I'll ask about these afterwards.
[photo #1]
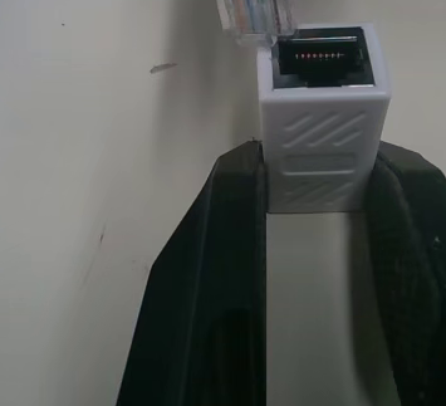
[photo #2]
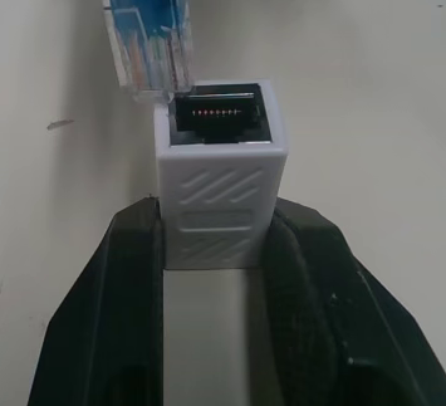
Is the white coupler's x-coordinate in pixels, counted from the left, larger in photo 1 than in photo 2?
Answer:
yes
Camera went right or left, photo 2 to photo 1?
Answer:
left
